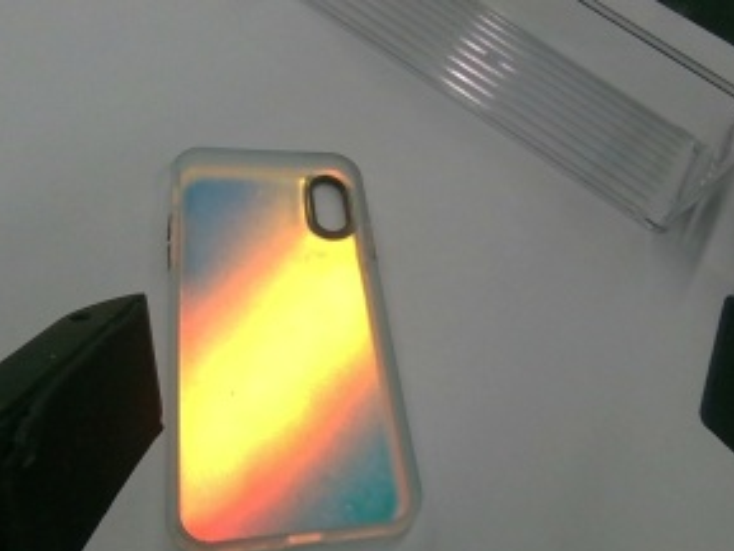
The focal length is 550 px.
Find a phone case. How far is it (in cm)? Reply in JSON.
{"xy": [293, 450], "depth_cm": 17.4}
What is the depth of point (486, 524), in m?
0.177
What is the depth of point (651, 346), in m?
0.232
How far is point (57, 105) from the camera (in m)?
0.220
